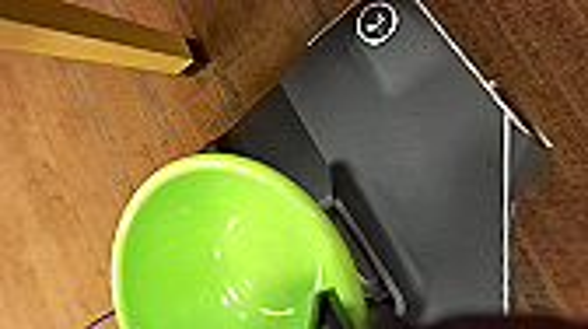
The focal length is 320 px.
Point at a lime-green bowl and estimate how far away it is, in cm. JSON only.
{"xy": [229, 246], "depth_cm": 16.6}
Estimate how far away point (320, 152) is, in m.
0.503
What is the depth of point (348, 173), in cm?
45.5
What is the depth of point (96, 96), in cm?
123.3
